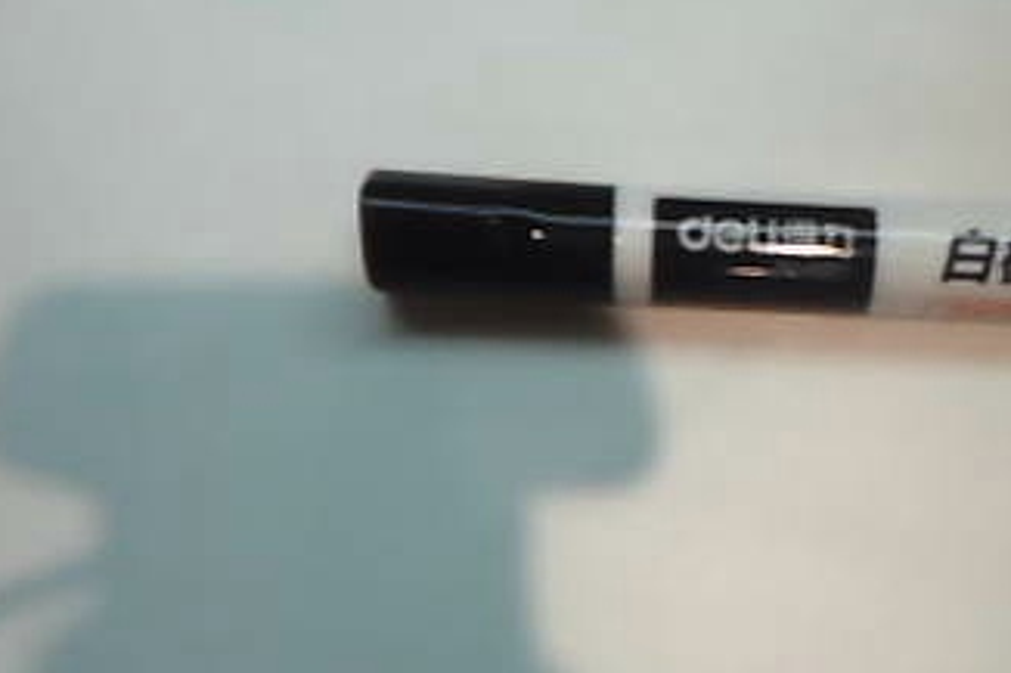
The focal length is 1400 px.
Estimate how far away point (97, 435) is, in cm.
18.2
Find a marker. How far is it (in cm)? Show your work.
Pixel: (438, 234)
Edge pixels: (923, 318), (928, 203)
Apparent size = √((928 - 923)² + (318 - 203)²) = 115 px
Actual size ≈ 1.4 cm
Distance = focal length × actual size / apparent size = 1400 × 1.4 / 115 = 17.0 cm
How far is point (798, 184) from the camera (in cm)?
18.7
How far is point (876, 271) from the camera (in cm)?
17.5
